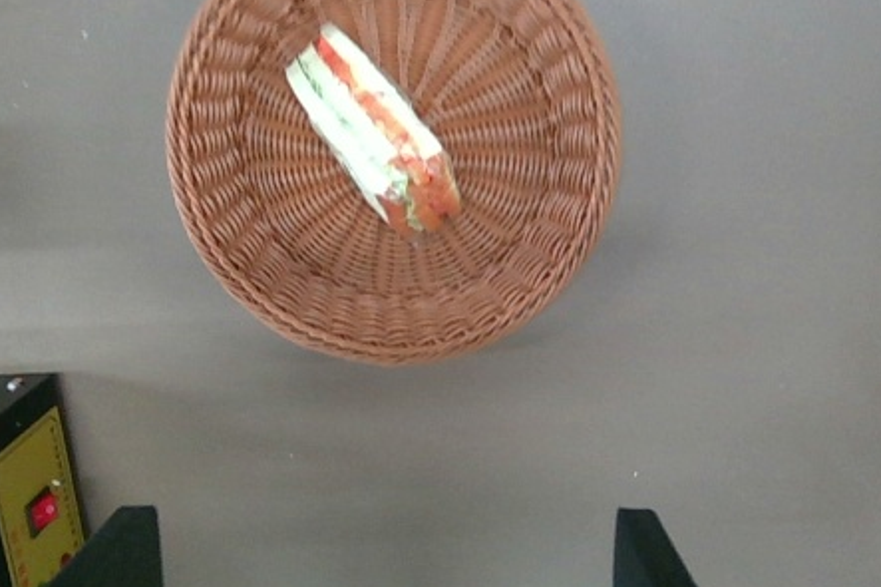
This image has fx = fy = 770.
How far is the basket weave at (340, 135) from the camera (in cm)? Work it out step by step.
True size ≈ 29.1 cm
Opposite edges: (168, 135), (619, 135)
Size in pixels = 619 - 168 = 451 px
Distance = focal length · true size / size in pixels = 770 · 29.1 / 451 = 49.7 cm
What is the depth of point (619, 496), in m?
0.62
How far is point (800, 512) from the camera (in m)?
0.63
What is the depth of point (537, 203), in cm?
54.9
